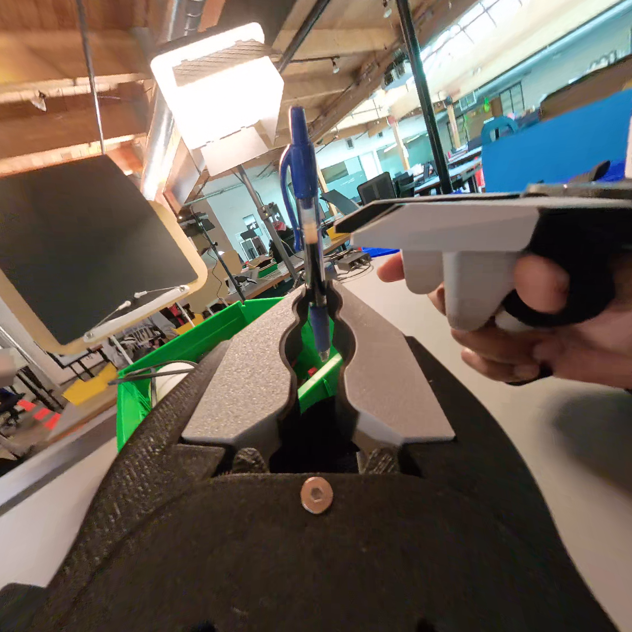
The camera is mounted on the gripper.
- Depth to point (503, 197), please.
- 5.5 inches from the camera.
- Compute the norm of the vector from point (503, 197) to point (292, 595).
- It's about 7.0 inches.
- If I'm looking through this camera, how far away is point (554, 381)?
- Around 7.8 inches.
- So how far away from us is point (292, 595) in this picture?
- Estimated at 1.5 inches.
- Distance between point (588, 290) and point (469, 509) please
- I'd say 4.1 inches.
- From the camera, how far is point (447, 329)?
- 12.3 inches.
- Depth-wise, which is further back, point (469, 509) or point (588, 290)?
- It would be point (588, 290).
